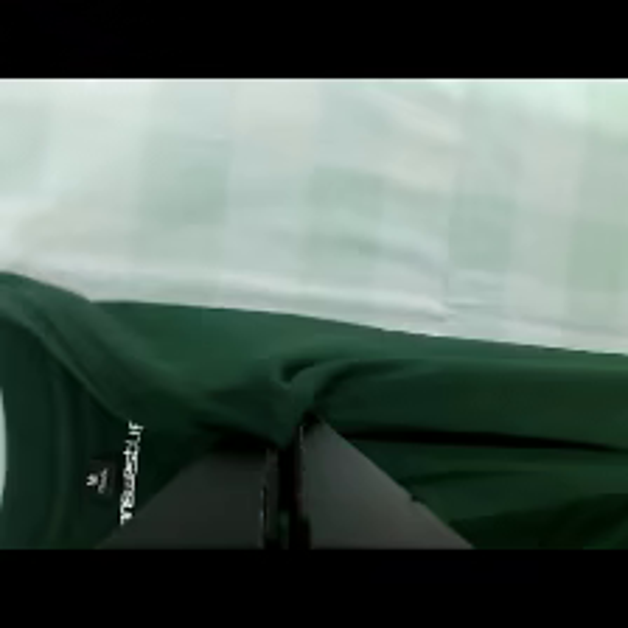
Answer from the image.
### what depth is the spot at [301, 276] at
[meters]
0.310 meters

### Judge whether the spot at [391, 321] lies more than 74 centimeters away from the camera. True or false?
false

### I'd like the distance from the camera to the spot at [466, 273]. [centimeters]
33.9 centimeters

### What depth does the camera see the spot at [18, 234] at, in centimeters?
27.1 centimeters

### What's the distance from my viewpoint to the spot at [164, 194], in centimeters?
29.1 centimeters

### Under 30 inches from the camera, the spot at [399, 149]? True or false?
true

